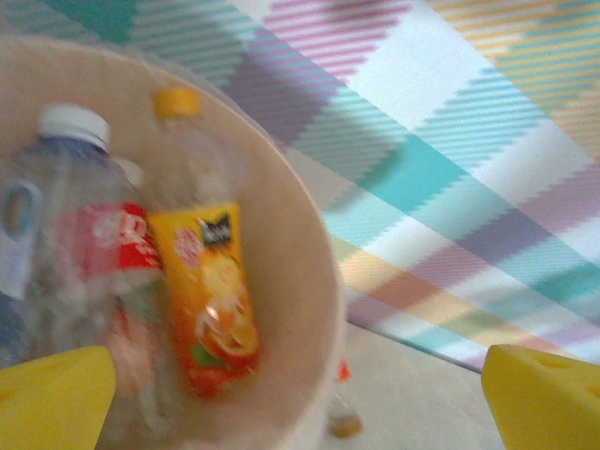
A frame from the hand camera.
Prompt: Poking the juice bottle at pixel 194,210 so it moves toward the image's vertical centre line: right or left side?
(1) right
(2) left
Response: (2) left

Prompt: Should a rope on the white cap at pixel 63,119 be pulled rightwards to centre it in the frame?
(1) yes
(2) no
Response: (1) yes

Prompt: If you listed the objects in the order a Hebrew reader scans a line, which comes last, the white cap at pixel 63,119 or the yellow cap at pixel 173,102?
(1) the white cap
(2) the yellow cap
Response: (1) the white cap

